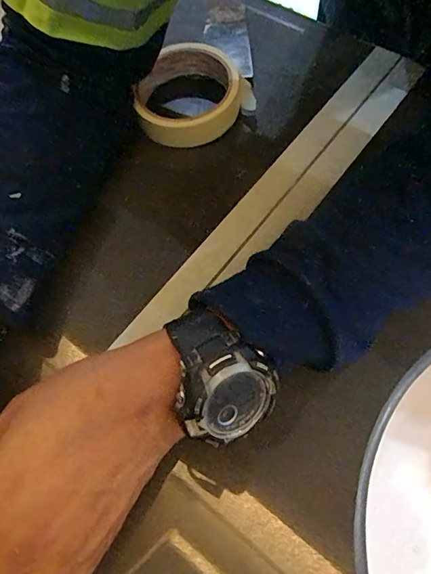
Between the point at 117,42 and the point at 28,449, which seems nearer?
the point at 28,449

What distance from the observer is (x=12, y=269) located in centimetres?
25.9

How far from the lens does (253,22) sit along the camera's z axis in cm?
40.5

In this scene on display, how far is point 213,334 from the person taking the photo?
0.20m

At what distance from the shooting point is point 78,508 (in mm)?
187

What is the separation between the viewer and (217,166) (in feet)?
1.19

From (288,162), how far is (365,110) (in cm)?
8.9

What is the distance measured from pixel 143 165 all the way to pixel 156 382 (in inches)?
8.19

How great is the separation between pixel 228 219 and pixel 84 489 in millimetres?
207

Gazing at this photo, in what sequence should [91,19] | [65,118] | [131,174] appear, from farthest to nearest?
[131,174] → [65,118] → [91,19]

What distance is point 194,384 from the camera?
18.7 centimetres

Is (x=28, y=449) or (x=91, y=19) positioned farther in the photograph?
(x=91, y=19)

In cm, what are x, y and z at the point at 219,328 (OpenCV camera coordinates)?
(0.2, 2.0, 20.1)

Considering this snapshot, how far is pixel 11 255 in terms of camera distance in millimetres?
259

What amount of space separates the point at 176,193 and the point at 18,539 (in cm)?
26.7

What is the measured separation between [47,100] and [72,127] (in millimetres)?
24

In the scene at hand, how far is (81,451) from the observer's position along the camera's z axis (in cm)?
18.6

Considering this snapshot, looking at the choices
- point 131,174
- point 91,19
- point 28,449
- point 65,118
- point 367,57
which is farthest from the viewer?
point 367,57

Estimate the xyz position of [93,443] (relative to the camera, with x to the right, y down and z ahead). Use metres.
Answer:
(-0.055, 0.071, 0.188)

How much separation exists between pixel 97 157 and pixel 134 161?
31 mm

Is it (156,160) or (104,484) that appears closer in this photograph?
(104,484)

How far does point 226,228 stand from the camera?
317 millimetres

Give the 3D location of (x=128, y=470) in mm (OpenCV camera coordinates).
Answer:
(-42, 88, 199)
